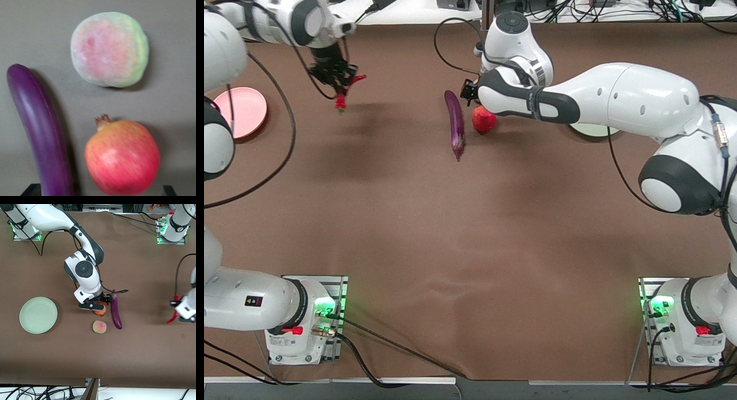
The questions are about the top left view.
Where's the pomegranate @ (122,158) relative to the claw, left or right?
=> Right.
Where's the eggplant @ (41,151) relative to the claw, left or right?
=> Left.
how far is the peach @ (110,49) away from the gripper tips
(Unit: inches) Roughly is fine. Spell it out.
=> Five inches.
Would moving the gripper 1 inch in its pointing direction leave it still before the eggplant @ (41,151)? Reply YES or NO.
=> YES.
